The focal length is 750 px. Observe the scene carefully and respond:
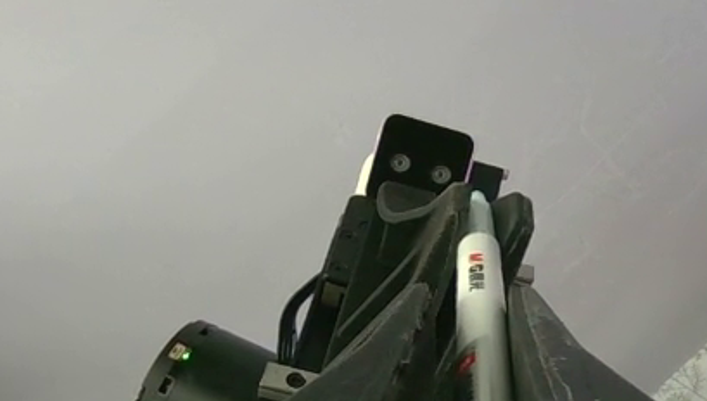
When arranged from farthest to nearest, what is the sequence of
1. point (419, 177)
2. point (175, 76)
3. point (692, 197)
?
point (692, 197) → point (175, 76) → point (419, 177)

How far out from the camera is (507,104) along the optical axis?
71.7 cm

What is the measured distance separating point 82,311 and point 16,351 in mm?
66

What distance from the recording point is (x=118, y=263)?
71.3 cm

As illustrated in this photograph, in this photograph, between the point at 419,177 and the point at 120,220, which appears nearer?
the point at 419,177

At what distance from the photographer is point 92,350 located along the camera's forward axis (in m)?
0.726

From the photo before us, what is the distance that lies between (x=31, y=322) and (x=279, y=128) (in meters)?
0.279

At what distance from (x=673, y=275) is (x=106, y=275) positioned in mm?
567

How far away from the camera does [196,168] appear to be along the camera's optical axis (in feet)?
2.307

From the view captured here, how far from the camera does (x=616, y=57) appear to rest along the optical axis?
2.354 feet

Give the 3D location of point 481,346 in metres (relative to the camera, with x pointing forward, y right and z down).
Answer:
(0.123, 0.022, 0.024)

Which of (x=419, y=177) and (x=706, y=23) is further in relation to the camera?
(x=706, y=23)

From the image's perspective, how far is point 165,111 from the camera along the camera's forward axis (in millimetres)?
691

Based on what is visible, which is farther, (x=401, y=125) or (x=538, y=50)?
(x=538, y=50)

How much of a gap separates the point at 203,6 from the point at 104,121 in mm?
131

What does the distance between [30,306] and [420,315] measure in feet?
2.181

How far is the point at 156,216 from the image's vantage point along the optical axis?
2.323 feet

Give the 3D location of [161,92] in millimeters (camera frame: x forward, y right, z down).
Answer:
(688, -163, -94)

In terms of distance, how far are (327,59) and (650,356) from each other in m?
0.470

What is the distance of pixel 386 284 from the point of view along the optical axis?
0.246 meters

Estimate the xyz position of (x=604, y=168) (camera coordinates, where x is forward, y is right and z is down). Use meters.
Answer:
(0.738, 0.257, -0.033)

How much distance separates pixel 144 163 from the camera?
0.698 meters

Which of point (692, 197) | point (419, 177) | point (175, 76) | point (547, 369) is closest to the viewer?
point (547, 369)
